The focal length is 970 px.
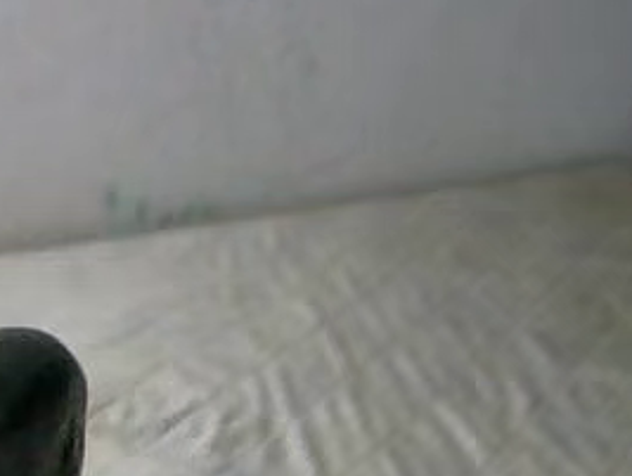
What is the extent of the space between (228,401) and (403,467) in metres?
0.206

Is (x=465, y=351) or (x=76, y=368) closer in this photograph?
(x=76, y=368)

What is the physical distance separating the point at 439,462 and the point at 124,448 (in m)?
0.282

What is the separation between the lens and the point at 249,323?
3.563 feet

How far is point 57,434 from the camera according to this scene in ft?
0.307

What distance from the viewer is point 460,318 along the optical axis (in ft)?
3.442

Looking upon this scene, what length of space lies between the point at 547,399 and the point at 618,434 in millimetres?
82

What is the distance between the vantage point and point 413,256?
4.045 ft

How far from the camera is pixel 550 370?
930 millimetres

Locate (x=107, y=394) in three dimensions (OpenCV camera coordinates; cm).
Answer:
(-20.7, 15.6, 95.5)

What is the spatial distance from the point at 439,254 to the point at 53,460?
1157 mm

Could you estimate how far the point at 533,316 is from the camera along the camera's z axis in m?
1.041

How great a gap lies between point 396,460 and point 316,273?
1.426ft

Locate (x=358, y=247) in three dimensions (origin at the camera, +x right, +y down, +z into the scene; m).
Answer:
(0.056, 0.014, 1.276)

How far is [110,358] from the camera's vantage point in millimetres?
1030

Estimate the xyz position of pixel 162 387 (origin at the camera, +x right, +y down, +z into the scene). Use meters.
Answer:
(-0.154, 0.150, 0.962)

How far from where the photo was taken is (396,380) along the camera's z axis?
0.934m

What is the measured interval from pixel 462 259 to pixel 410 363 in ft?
0.920

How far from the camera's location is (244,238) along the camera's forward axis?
1.349m
